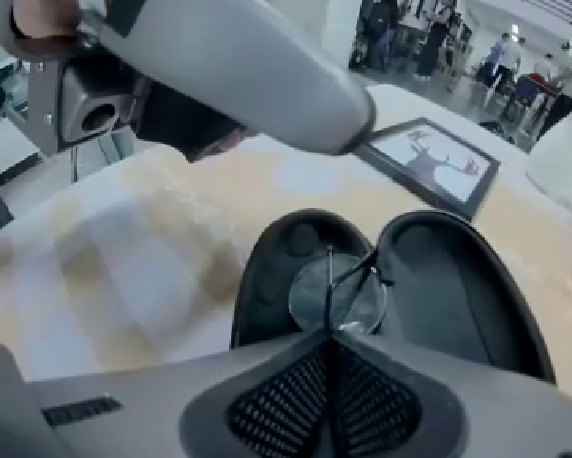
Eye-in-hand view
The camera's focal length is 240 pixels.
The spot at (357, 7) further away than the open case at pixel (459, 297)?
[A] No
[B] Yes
[B]

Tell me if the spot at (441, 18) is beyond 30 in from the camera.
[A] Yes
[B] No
[A]

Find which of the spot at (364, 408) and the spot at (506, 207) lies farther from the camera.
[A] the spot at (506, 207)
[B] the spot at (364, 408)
[A]

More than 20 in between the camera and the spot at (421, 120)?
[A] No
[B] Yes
[A]

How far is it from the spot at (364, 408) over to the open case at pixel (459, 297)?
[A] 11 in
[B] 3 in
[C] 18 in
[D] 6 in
[B]

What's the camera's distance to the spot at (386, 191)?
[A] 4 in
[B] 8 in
[B]

